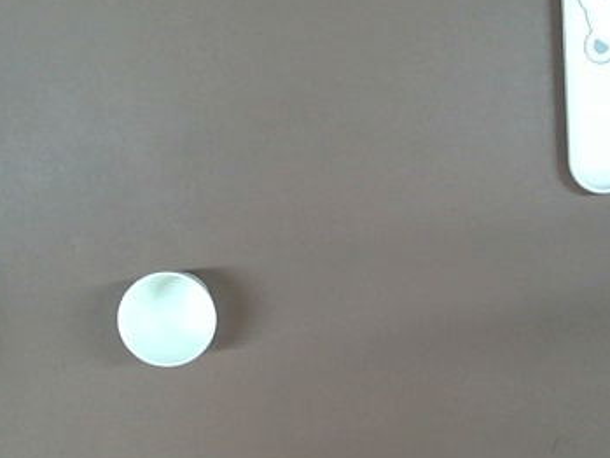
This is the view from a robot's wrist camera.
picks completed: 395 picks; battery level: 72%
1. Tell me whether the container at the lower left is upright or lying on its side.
It looks upright, with its round opening facing the camera.
2. From the viewpoint of this shot, is the round white cup at (166, 317) under 50 in away? Return JSON.
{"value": true}
3. What's the 3D distance the spot at (385, 306) to the round white cup at (166, 317) (inches)? Return JSON.
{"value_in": 8.2}
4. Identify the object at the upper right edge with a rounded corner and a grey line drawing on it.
It looks like a white tray, only partly in view.
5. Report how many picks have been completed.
395 picks
6. Is the spot at (355, 303) less than 58 in from the camera? Return JSON.
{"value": true}
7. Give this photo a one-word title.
Sparse
8. How far away does the spot at (589, 133) sit from the point where this was shot (inches)? Return JSON.
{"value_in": 24.9}
